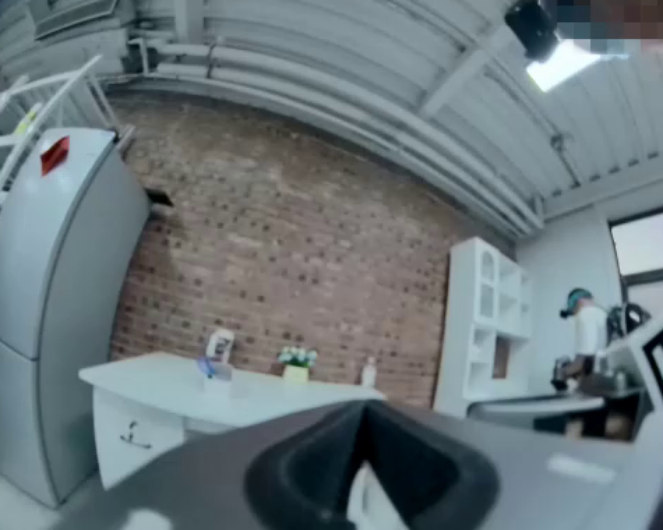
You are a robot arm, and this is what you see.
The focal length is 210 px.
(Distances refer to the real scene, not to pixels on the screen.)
<question>What's the as-the-crow-flies distance from the spot at (254,282) to the spot at (258,299)?</question>
<answer>3.7 in.</answer>
<question>Which is closer to where the photo was taken from, the spot at (423,135) or the spot at (342,324)?</question>
<answer>The spot at (342,324).</answer>
<question>Who's farther from the camera here, the spot at (258,299) or the spot at (471,264)?</question>
<answer>The spot at (471,264).</answer>
<question>Does the spot at (270,377) appear closer to the camera than the spot at (254,282) in this picture? Yes or no?</question>
<answer>Yes.</answer>
<question>Checking: how far is the spot at (311,363) from my camera right now?</question>
<answer>40.6 in.</answer>
<question>The spot at (311,363) to the spot at (471,264), how far?</question>
<answer>50.0 in.</answer>
